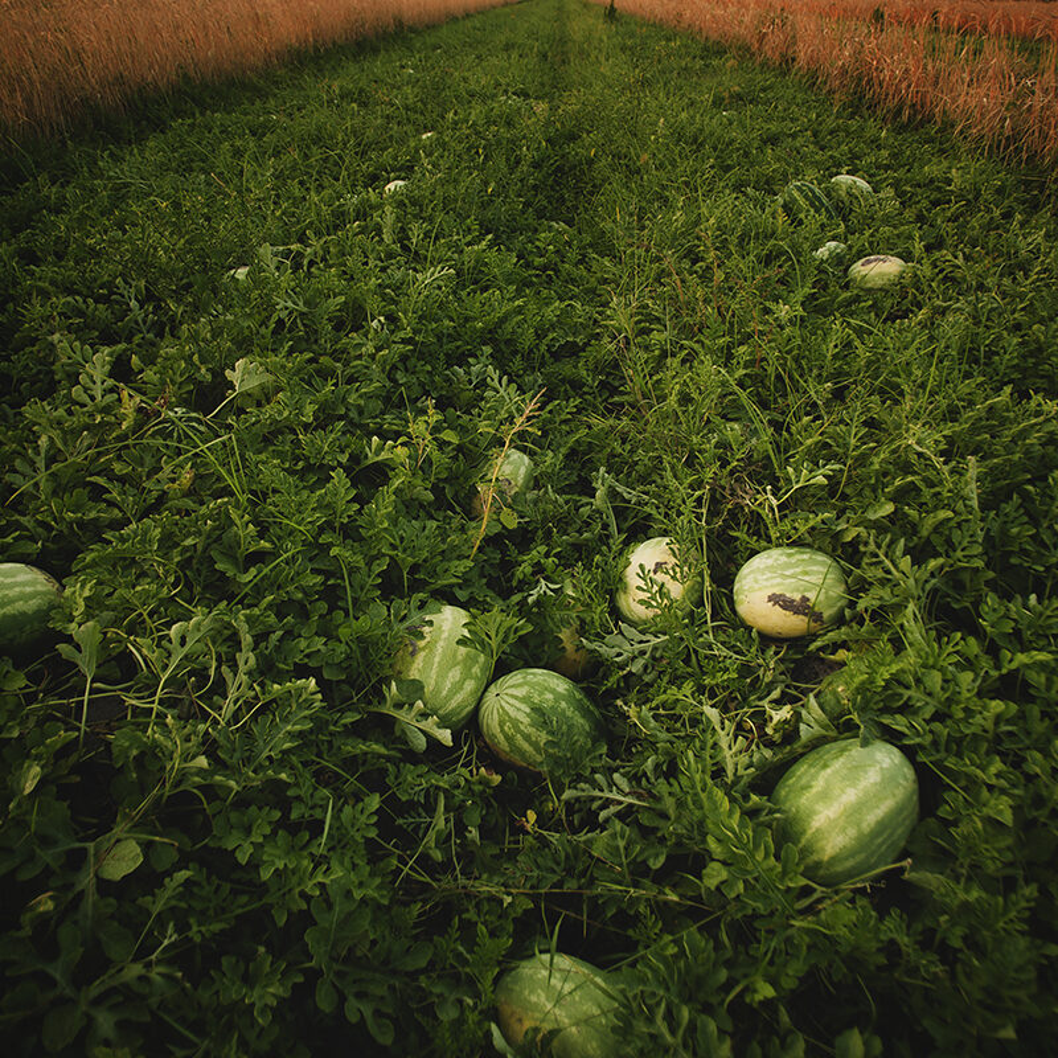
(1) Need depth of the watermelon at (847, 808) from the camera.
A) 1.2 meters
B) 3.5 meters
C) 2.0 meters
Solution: A) 1.2 meters
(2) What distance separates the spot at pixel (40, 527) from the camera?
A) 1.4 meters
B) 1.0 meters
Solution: A) 1.4 meters
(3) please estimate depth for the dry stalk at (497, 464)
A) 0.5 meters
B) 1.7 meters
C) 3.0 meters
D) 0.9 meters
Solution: B) 1.7 meters
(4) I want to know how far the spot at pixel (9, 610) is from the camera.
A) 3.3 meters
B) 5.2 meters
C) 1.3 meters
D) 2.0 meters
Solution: C) 1.3 meters
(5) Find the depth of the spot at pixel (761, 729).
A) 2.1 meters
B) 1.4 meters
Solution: B) 1.4 meters
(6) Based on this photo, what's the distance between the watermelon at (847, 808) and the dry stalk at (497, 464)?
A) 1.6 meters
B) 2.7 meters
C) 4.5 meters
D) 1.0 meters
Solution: D) 1.0 meters
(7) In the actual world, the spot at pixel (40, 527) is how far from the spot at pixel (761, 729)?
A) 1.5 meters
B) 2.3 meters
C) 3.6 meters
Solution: A) 1.5 meters
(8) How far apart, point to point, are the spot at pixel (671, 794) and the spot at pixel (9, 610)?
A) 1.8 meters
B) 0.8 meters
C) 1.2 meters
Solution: C) 1.2 meters
